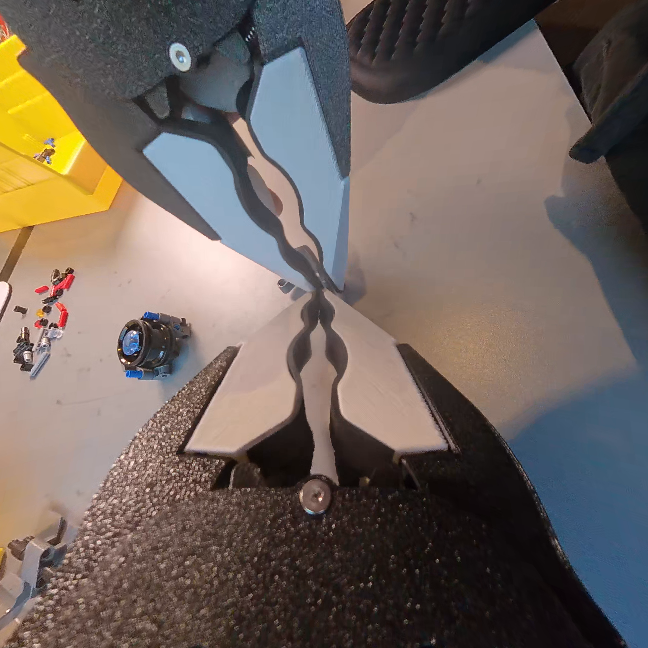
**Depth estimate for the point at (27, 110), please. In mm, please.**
412

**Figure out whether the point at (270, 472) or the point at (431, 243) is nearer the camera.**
point at (270, 472)

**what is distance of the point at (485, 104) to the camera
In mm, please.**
190

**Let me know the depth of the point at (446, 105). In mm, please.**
202

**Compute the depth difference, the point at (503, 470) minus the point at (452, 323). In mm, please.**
-86

